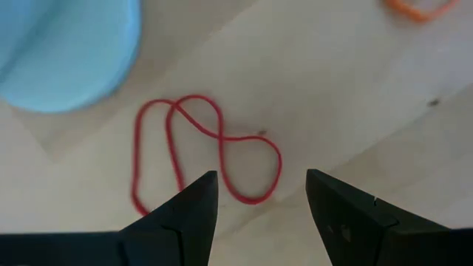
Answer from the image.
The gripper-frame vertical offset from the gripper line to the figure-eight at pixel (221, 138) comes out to 0.8 cm up.
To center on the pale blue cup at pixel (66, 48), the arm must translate left.
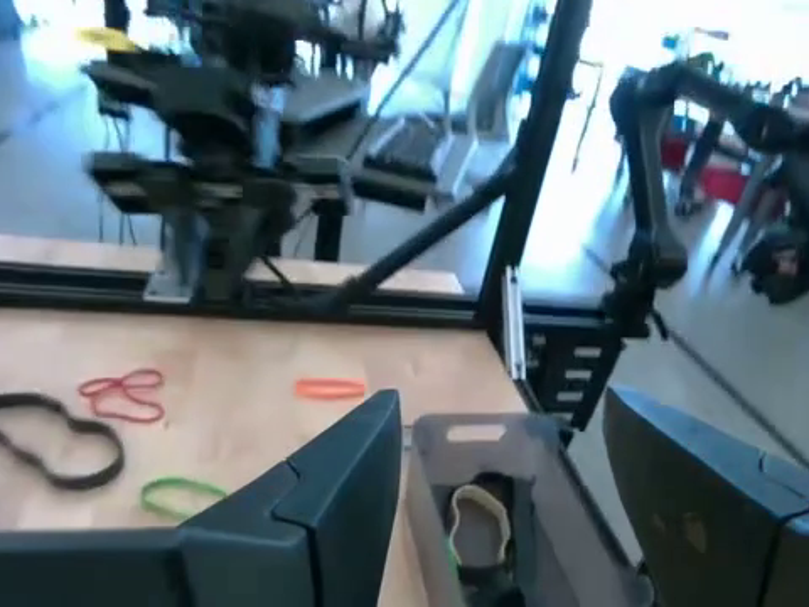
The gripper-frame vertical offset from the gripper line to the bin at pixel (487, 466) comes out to 26.0 cm down.
